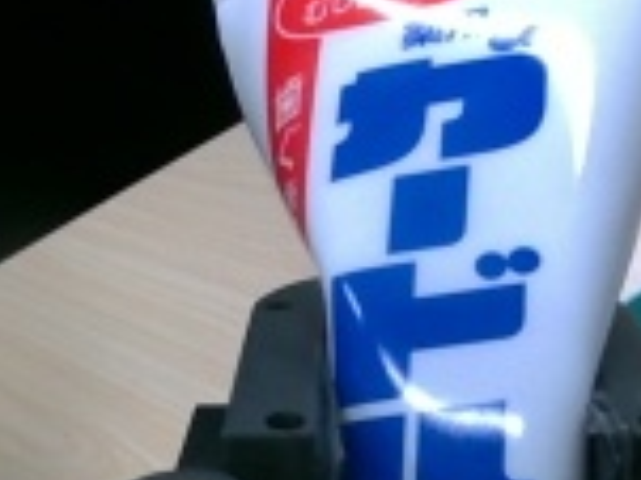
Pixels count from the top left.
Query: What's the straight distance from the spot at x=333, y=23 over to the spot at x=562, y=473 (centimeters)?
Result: Roughly 4.5 centimeters.
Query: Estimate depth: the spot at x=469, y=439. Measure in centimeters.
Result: The depth is 7.9 centimeters.
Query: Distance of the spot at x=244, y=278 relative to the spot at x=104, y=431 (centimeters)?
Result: 12.6 centimeters
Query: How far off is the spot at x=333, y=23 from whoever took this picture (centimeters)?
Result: 8.6 centimeters or so.
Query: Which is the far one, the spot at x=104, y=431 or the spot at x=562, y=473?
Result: I'd go with the spot at x=104, y=431.
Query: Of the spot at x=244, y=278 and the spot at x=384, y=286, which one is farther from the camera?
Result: It's the spot at x=244, y=278.
